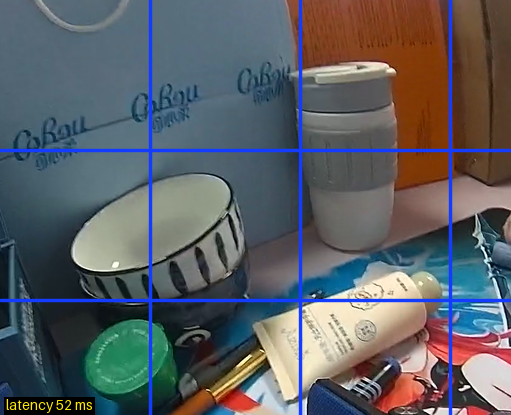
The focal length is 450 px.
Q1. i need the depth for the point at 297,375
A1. 23.7 centimetres

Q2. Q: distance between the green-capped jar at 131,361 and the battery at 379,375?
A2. 13.1 centimetres

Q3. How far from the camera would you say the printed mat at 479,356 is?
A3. 24.3 centimetres

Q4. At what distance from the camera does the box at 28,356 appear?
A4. 16.2 centimetres

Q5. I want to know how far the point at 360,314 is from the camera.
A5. 25.3 centimetres

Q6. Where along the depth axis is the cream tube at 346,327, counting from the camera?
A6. 24.9 centimetres

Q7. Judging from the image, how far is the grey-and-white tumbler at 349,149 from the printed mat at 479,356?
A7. 17.0 centimetres

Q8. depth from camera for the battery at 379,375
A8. 22.4 centimetres

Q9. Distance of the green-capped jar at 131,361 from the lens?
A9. 21.7 centimetres

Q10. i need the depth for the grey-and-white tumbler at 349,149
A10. 33.4 centimetres

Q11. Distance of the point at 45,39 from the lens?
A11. 26.5 centimetres

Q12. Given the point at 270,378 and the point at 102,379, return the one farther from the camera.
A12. the point at 270,378

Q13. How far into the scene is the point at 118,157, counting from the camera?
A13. 31.3 centimetres

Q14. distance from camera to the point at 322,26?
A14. 40.8 centimetres

